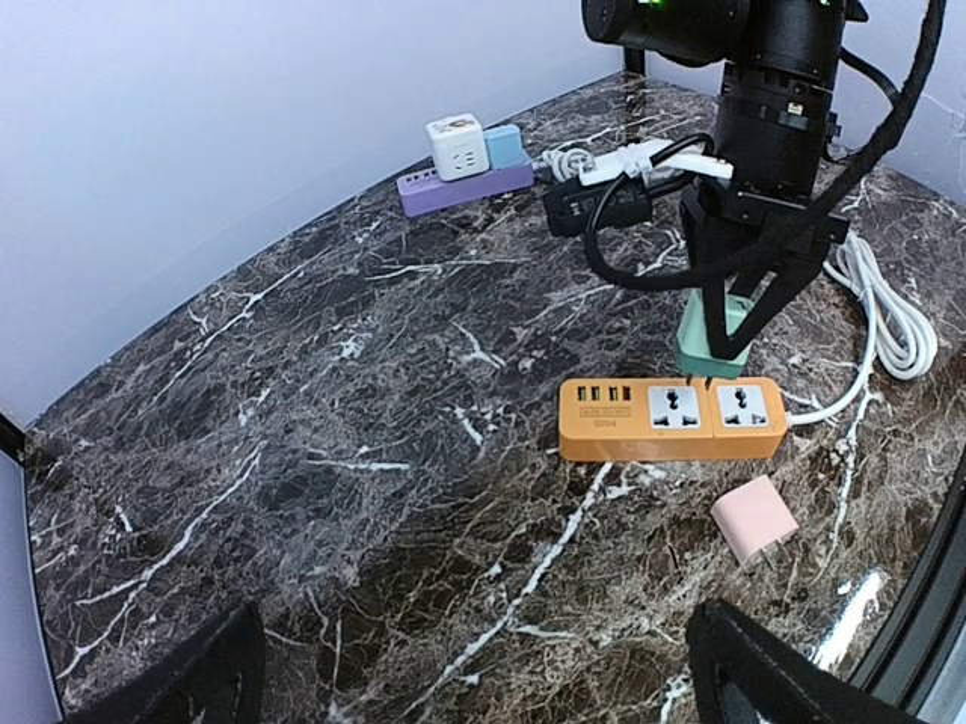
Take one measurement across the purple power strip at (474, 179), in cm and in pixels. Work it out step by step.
Actual span: about 15.5 cm
Opposite edges: (401, 198), (532, 165)
Span in pixels = sqrt((532 - 401)^2 + (198 - 165)^2) = 135 px
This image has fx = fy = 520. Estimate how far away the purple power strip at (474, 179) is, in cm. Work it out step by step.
Depth = focal length * actual span / span in pixels = 520 * 15.5 / 135 = 59.7 cm
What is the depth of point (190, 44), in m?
0.441
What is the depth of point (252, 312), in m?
0.523
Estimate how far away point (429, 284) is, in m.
0.498
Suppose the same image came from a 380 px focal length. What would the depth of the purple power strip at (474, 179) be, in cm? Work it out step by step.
Depth = focal length * actual span / span in pixels = 380 * 15.5 / 135 = 43.6 cm
